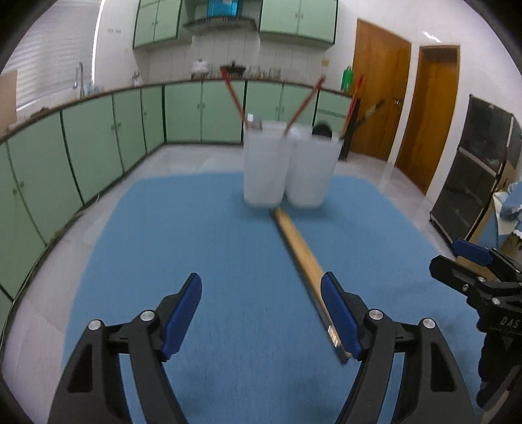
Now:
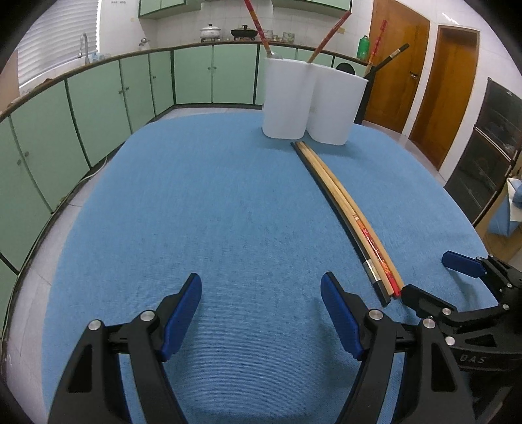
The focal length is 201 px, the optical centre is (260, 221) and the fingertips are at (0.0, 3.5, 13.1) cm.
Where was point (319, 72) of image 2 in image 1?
[294, 144]
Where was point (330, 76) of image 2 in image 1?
[305, 146]
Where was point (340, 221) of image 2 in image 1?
[309, 294]
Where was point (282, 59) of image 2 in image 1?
[261, 130]
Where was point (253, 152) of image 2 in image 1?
[233, 222]
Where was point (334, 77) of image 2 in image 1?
[309, 146]
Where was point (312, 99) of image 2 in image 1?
[288, 169]
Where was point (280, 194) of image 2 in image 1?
[256, 269]
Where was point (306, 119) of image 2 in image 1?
[283, 186]
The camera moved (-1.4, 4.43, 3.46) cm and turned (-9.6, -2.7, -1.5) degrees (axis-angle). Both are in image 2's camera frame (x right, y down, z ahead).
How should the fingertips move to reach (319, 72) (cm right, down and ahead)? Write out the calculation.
Match in image 1: (294, 144)
Lens distortion: too large to triangulate
Depth ≈ 19.7 cm
Right of the camera ≈ 7.6 cm
Down from the camera ≈ -19.3 cm
Offset = (right, down, depth) − fingertips = (7.6, -19.3, 19.7) − (0.0, 3.5, 13.1) = (7.6, -22.8, 6.6) cm
Between the fingers? no
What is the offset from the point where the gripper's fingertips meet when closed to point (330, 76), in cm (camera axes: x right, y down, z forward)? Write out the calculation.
Match in image 1: (305, 146)
Lens distortion: too large to triangulate
Depth ≈ 20.1 cm
Right of the camera ≈ 9.2 cm
Down from the camera ≈ -19.2 cm
Offset = (right, down, depth) − fingertips = (9.2, -19.2, 20.1) − (0.0, 3.5, 13.1) = (9.2, -22.7, 7.0) cm
Between the fingers? no
